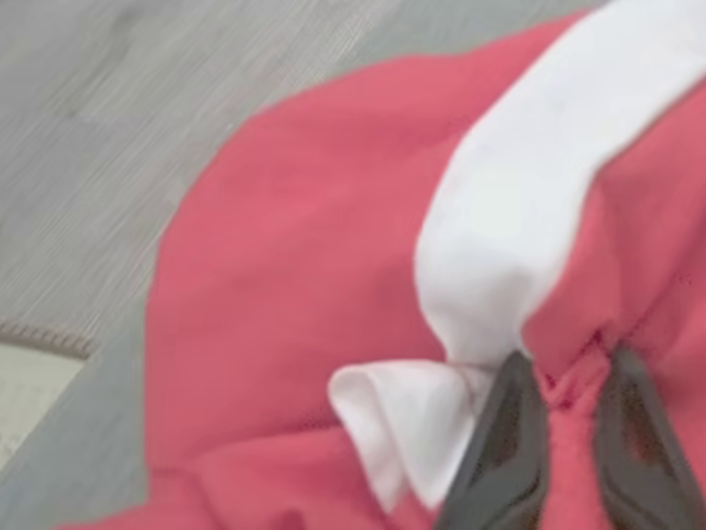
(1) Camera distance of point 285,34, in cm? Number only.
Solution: 88.5
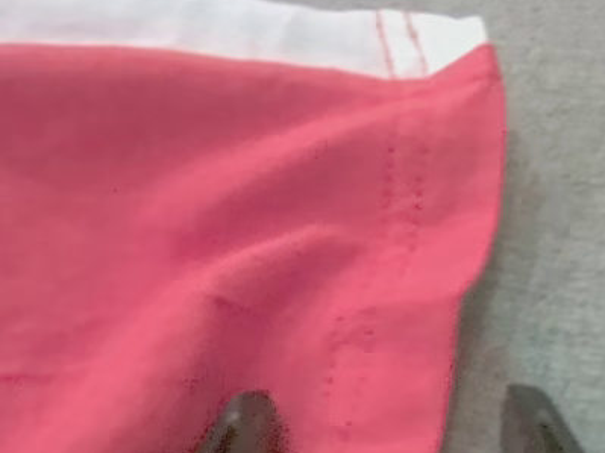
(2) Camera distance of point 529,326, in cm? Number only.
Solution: 10.4
